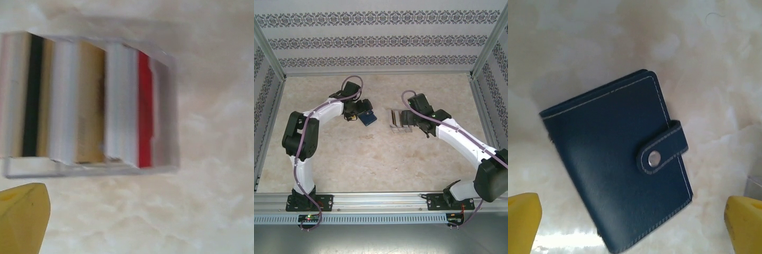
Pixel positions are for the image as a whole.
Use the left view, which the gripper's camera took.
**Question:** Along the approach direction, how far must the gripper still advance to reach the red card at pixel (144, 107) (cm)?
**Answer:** roughly 10.7 centimeters

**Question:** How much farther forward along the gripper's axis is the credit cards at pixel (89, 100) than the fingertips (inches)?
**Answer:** roughly 4.1 inches

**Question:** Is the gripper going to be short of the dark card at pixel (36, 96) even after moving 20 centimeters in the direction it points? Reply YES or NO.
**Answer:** NO

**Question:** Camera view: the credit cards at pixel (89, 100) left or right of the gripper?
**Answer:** left

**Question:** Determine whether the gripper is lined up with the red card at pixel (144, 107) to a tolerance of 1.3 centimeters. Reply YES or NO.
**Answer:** NO

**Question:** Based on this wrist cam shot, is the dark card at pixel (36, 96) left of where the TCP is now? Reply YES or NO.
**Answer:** YES

